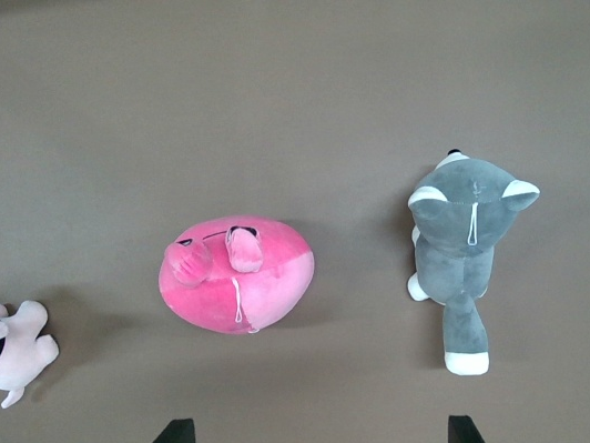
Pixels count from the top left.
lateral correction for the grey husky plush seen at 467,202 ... right
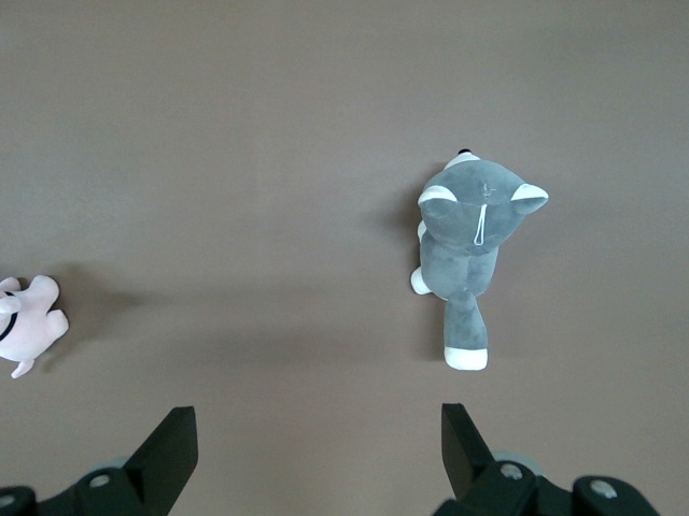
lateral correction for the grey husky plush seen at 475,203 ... right
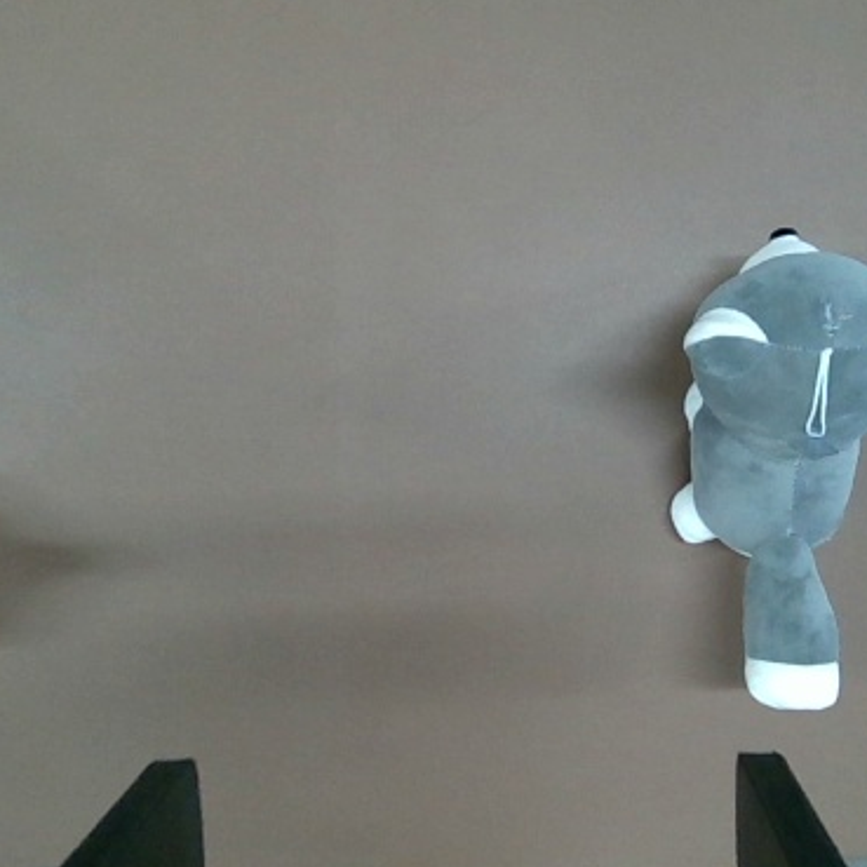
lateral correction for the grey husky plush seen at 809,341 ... right
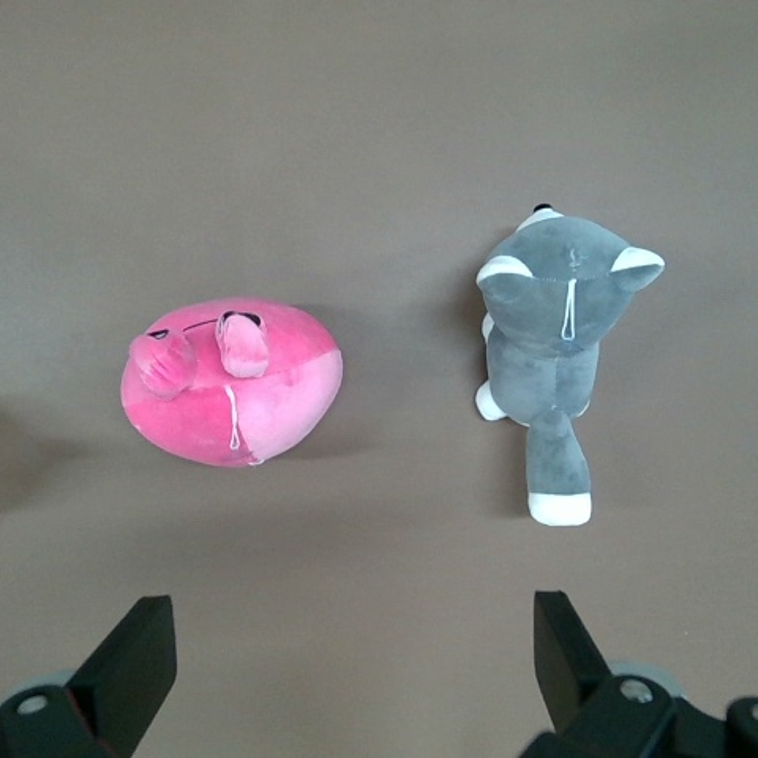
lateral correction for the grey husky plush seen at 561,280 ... right
